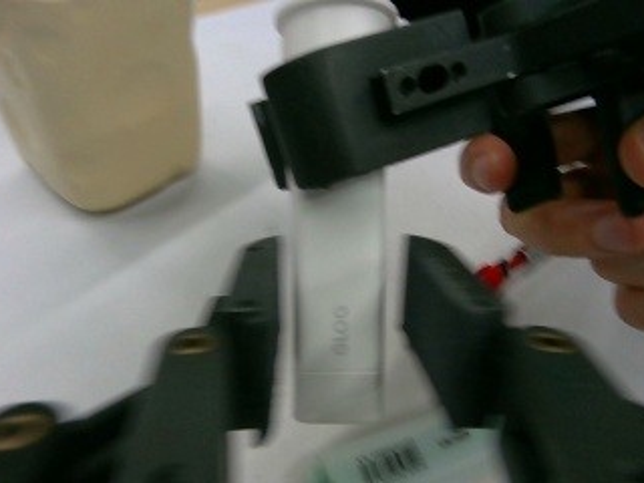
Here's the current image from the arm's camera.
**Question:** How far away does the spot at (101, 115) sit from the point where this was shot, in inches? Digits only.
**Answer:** 7.4

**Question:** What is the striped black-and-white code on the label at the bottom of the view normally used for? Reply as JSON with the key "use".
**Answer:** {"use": "being scanned to identify a product"}

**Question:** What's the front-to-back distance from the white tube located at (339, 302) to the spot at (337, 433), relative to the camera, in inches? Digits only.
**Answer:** 3.3

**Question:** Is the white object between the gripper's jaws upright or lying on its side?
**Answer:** It is upright.

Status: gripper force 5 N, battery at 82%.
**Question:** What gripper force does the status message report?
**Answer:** 5 N

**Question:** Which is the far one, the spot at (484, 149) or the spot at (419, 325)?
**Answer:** spot at (484, 149)

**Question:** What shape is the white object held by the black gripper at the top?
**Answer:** A long, narrow cylinder

